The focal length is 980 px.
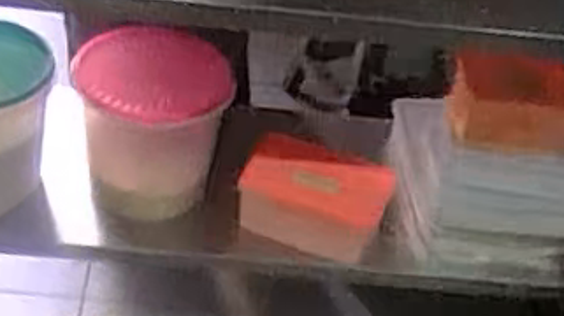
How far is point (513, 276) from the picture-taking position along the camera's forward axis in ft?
5.444

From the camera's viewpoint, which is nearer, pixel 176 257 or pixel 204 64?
pixel 204 64

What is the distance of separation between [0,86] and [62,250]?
289 mm

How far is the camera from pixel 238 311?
6.113 ft

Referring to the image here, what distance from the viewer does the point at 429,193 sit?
5.457 ft

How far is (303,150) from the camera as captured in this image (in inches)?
66.49

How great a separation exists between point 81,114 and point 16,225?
0.681ft

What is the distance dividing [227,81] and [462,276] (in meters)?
0.557

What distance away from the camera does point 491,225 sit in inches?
64.96

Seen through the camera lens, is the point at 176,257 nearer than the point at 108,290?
Yes

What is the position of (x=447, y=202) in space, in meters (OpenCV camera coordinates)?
(0.277, 0.075, 1.651)

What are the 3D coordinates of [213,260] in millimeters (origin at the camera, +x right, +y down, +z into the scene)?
(-114, 171, 1637)

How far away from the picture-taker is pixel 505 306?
1.774m

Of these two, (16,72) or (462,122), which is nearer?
(16,72)

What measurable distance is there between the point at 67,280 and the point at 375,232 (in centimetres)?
61.8

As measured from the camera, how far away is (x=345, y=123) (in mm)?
1842

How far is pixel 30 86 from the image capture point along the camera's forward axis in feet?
4.938

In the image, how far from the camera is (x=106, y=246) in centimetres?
163.7

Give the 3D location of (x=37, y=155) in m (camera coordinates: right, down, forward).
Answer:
(-0.390, -0.004, 1.555)

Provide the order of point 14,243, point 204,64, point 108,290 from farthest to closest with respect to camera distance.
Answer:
point 108,290
point 14,243
point 204,64

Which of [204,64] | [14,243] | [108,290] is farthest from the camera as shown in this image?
[108,290]

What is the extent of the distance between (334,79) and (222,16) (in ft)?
2.265

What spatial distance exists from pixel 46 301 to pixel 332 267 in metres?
0.580
